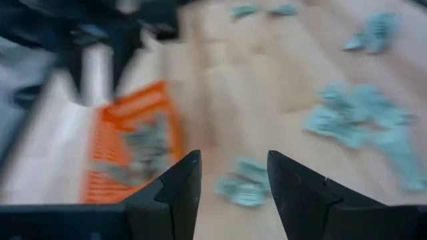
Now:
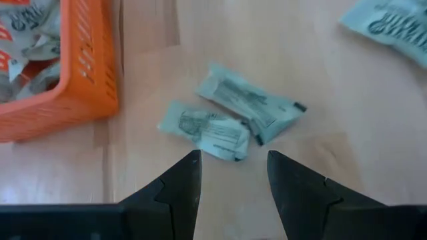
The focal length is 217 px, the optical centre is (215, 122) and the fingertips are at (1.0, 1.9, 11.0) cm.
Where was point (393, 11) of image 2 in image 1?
[327, 118]
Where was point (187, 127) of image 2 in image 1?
[227, 190]
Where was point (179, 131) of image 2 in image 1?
[223, 192]
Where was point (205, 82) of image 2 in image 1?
[235, 165]
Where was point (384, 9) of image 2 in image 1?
[323, 118]
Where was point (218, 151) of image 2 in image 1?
[243, 201]
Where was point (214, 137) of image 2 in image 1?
[241, 194]
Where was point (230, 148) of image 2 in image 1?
[251, 199]
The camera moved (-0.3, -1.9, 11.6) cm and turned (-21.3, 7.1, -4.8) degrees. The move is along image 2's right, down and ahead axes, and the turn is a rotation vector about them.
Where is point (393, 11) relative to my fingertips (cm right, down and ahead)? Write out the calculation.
Same point in image 1: (327, 118)
Lens distortion: small
Corrected for the turn = (327, 118) rotated by (21.3, -7.1, 4.8) degrees = (304, 44)
Disparity in x = 304 - 393 = -89 px
Pixels from centre = 304 - 215 = 89 px
Depth = (focal length · move right - pixels from centre · move ahead) / disparity = (217 · (-0.3) - 89 · 11.6) / (-89) = (-65.1 - 1032.4) / (-89) = -1097.5 / (-89) = 12.3 cm
Right of the camera = (x - centre x) · depth / focal length = (393 - 215) · 12.3 / 217 = 10.1 cm
Down from the camera = (y - centre y) · depth / focal length = (11 - 122) · 12.3 / 217 = -6.3 cm
Offset = (right, down, depth) - fingertips = (10.1, -6.3, 12.3) - (1.0, 1.9, 11.0) = (9.1, -8.2, 1.3) cm
Between the fingers? no
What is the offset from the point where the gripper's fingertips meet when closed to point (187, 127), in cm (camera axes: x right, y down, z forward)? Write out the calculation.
Same point in image 1: (227, 190)
Lens distortion: small
Corrected for the turn = (227, 190) rotated by (21.3, -7.1, 4.8) degrees = (198, 107)
Disparity in y = 107 - 127 = -20 px
Pixels from centre = 107 - 122 = -15 px
Depth = (focal length · move down - pixels from centre · move ahead) / disparity = (217 · (-1.9) - (-15) · 11.6) / (-20) = (-412.3 - (-174)) / (-20) = -238.3 / (-20) = 11.9 cm
Right of the camera = (x - centre x) · depth / focal length = (187 - 215) · 11.9 / 217 = -1.5 cm
Down from the camera = (y - centre y) · depth / focal length = (127 - 122) · 11.9 / 217 = 0.3 cm
Offset = (right, down, depth) - fingertips = (-1.5, 0.3, 11.9) - (1.0, 1.9, 11.0) = (-2.5, -1.6, 0.9) cm
Between the fingers? maybe
